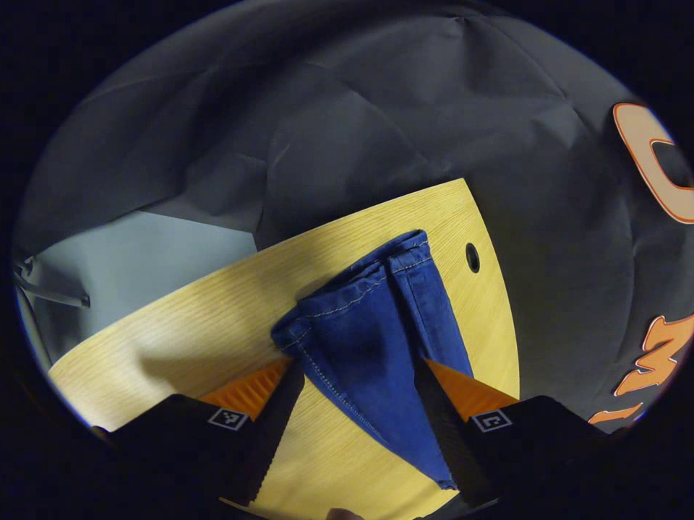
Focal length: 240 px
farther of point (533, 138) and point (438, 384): point (533, 138)
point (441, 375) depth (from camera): 0.11 metres
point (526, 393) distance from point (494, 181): 0.65 metres
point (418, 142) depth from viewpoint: 0.42 metres
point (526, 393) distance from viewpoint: 0.39 metres
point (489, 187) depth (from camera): 0.39 metres
